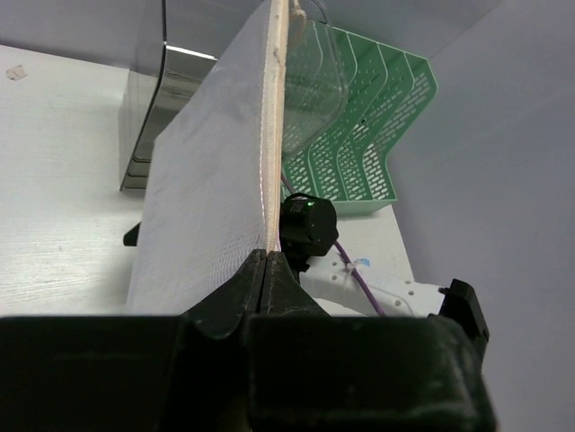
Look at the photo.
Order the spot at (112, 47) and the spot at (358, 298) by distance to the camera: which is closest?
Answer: The spot at (358, 298)
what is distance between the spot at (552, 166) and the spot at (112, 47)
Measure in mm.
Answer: 873 millimeters
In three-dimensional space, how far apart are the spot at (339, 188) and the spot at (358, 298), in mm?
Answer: 442 millimeters
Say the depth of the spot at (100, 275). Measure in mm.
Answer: 544 millimeters
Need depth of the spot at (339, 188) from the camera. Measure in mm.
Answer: 861 millimeters
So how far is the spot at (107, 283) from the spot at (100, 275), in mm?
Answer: 16 millimeters
